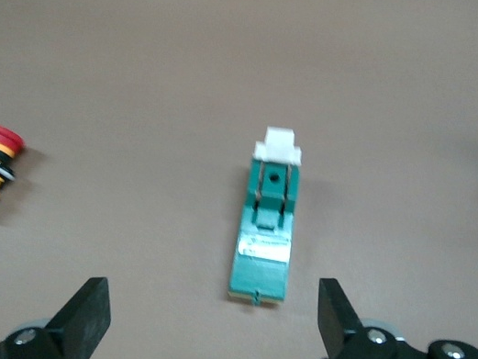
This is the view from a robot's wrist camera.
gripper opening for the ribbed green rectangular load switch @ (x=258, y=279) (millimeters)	42
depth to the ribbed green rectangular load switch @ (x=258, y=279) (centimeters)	27
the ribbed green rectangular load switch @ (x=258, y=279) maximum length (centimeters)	14
